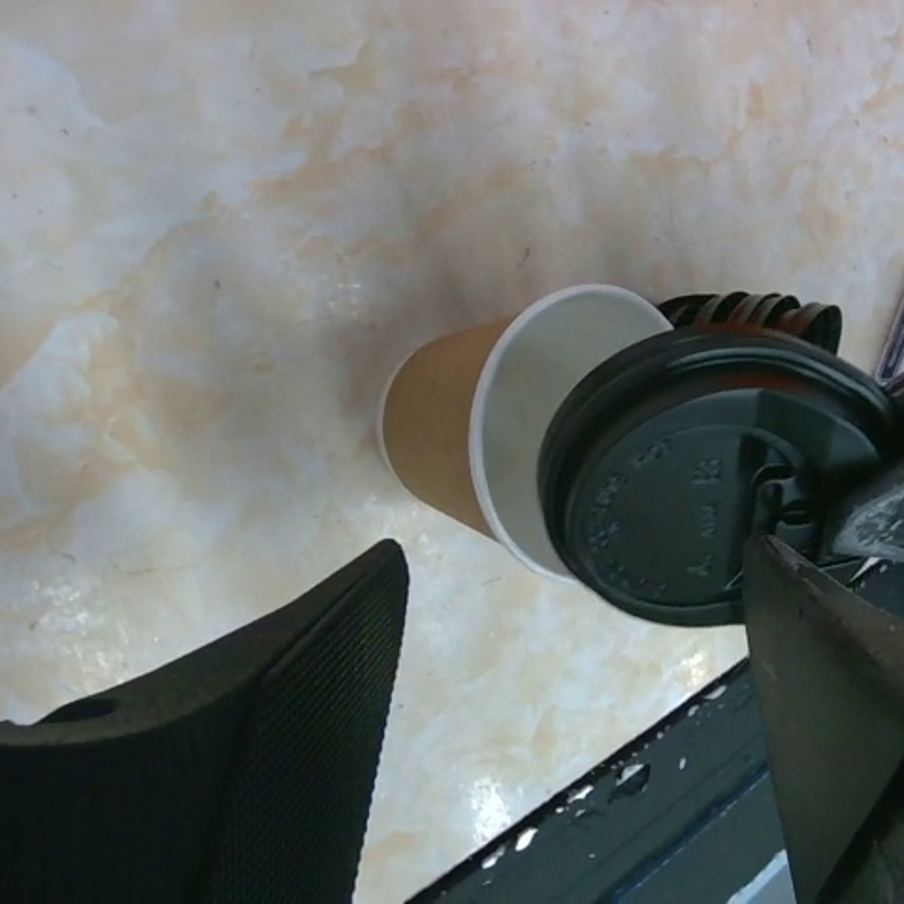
The real-world width of the lid is close to 7.2 cm.
The cup at column 475, row 394 sits 21.9 cm from the camera.
The lid at column 712, row 434 and the cup at column 475, row 394 are 6.7 cm apart.
